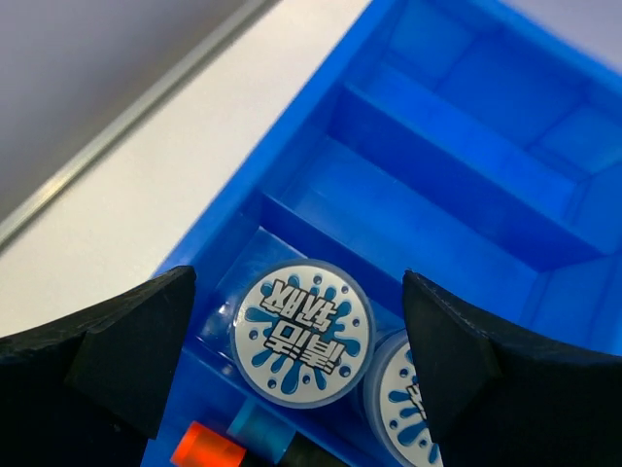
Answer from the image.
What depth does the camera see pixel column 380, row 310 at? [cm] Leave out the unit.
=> 24.1
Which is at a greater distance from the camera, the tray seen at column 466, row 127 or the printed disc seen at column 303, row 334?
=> tray
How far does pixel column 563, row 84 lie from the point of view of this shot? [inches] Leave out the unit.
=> 9.0
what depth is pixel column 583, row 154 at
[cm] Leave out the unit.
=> 26.2
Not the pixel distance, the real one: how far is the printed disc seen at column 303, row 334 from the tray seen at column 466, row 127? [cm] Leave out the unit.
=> 21.6
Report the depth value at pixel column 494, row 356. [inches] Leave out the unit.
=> 2.9
